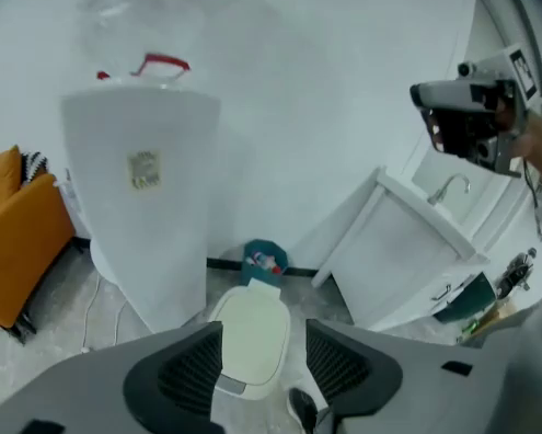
What's the range from the camera to the white sink cabinet seen at x=405, y=254?
=> 541 mm
What's the range from the camera to the point at x=248, y=101?
=> 512 mm
What's the range from the camera to the point at x=200, y=280?
=> 570 mm
What's the range from the camera to the point at x=251, y=126?
=> 562 mm
What's the range from the camera to the point at x=131, y=166?
=> 219 mm
What's the range from the camera to the point at x=222, y=153?
=> 601 mm
At what distance from the camera does the point at x=310, y=164 appear?
=> 671 mm
